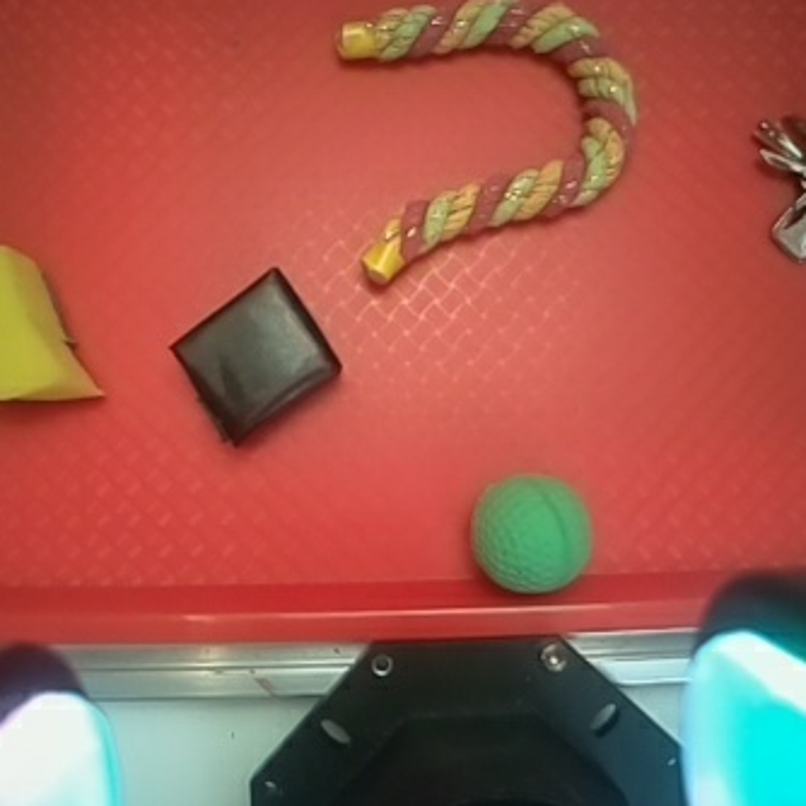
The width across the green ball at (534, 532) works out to 0.039 metres.
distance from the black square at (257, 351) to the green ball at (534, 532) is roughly 0.114 metres
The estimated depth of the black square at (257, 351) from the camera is 0.281 metres.
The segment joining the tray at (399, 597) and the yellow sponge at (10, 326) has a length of 0.165 metres.
